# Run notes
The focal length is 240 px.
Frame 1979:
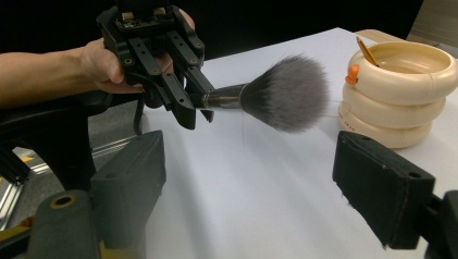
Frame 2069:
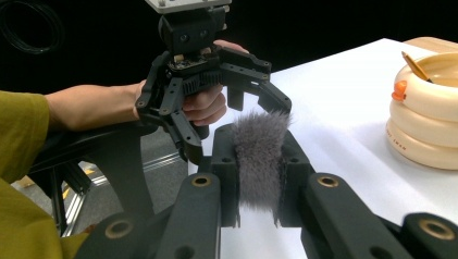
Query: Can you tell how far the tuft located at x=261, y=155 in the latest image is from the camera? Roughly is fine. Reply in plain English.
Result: The distance from the camera to the tuft located at x=261, y=155 in the latest image is 8 cm.
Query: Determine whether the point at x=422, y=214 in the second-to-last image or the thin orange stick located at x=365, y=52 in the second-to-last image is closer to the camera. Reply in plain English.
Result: Between the point at x=422, y=214 in the second-to-last image and the thin orange stick located at x=365, y=52 in the second-to-last image, the one more in the foreground is the point at x=422, y=214 in the second-to-last image.
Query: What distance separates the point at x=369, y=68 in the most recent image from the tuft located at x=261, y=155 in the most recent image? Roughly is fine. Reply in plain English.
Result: The tuft located at x=261, y=155 in the most recent image lies at a distance from the point at x=369, y=68 in the most recent image of about 49 cm.
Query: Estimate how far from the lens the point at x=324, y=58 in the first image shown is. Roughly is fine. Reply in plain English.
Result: The point at x=324, y=58 in the first image shown is at a depth of 48 cm.
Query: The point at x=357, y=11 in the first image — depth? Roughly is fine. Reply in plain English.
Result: The point at x=357, y=11 in the first image appears at a camera distance of 96 cm.
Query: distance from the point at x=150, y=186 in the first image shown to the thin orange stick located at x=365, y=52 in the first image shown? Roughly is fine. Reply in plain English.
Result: Taking depth into account, the point at x=150, y=186 in the first image shown and the thin orange stick located at x=365, y=52 in the first image shown are 27 cm apart.
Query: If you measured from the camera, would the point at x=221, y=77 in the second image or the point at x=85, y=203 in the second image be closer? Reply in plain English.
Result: For the point at x=221, y=77 in the second image versus the point at x=85, y=203 in the second image, closer to the camera is the point at x=221, y=77 in the second image.
